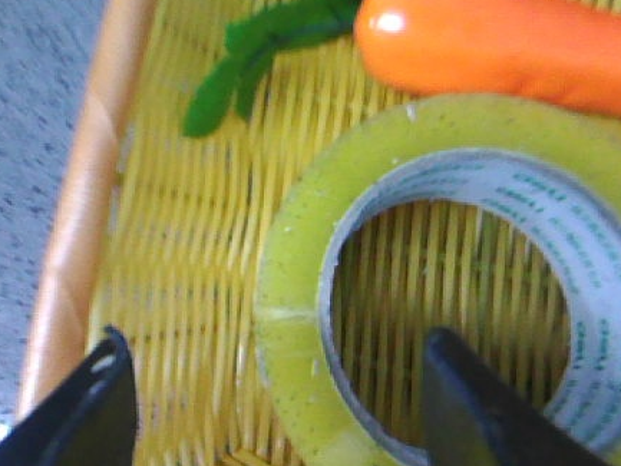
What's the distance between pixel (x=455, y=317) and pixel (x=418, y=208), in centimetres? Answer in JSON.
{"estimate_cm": 3.6}
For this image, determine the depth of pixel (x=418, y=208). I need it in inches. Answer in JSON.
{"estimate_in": 8.9}
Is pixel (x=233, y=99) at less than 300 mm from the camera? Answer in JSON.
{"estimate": true}
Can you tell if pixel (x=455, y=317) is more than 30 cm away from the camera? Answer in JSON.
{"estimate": false}
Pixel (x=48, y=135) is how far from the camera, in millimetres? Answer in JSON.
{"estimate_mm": 238}
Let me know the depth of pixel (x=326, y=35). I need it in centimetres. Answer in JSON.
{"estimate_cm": 22.0}
